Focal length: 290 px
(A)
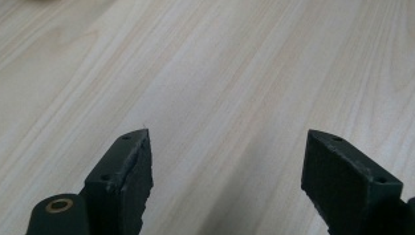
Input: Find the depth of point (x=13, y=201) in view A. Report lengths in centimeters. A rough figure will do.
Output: ~13 cm.
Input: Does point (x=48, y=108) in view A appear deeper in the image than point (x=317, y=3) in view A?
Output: Nope.
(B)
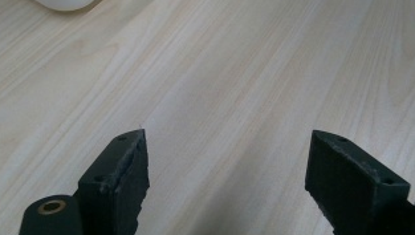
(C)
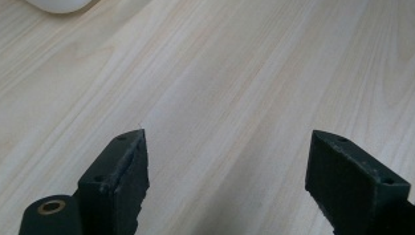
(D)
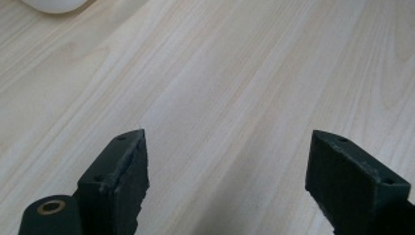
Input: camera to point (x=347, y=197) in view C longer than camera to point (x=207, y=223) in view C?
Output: Nope.
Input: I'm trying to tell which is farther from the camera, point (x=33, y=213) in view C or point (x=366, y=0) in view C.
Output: Point (x=366, y=0) in view C.
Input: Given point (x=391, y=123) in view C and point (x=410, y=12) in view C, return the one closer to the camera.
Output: Point (x=391, y=123) in view C.
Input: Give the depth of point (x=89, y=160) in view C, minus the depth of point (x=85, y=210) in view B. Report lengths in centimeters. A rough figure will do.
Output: 8 cm.
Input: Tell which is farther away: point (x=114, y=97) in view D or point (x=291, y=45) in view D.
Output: Point (x=291, y=45) in view D.
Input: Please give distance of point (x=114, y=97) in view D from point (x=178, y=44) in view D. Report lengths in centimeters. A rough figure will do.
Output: ~5 cm.
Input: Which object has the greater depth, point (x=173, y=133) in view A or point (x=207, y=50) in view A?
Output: Point (x=207, y=50) in view A.
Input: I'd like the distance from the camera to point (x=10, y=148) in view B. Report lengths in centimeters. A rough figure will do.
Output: ~15 cm.
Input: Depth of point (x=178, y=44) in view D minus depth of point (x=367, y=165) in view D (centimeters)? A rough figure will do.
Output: ~11 cm.
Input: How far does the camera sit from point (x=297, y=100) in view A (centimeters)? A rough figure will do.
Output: ~16 cm.
